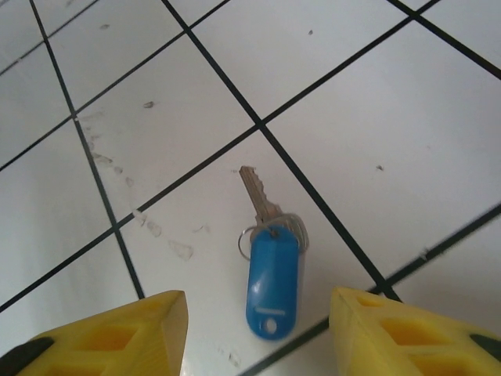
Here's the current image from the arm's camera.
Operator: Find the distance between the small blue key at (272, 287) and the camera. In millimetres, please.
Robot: Approximately 131 mm.
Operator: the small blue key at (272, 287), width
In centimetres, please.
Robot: Approximately 2.1 cm.
